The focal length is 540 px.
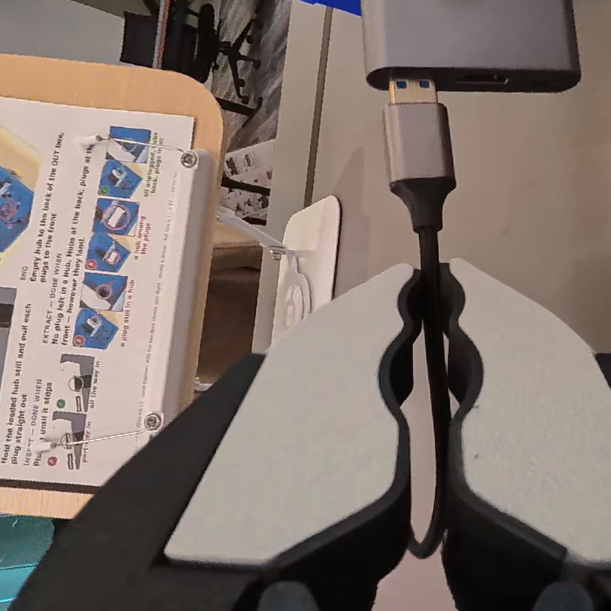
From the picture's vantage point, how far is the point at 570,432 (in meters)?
0.072

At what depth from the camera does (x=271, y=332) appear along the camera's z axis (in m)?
0.660

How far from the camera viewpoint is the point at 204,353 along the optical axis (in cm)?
179.1

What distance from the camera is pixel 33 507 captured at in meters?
0.442

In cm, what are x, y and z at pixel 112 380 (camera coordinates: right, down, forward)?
(-13.1, 5.5, 43.7)

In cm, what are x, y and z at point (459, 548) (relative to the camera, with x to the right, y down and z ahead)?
(2.2, 3.4, 7.2)

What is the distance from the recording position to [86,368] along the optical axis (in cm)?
44.2

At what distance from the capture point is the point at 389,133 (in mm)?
130

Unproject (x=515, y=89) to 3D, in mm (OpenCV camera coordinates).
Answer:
(59, -60, 139)

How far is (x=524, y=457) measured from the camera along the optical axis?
0.230 feet

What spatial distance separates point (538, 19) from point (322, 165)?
43.4 centimetres

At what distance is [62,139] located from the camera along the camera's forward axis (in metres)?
0.466

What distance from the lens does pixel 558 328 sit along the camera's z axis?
92 millimetres
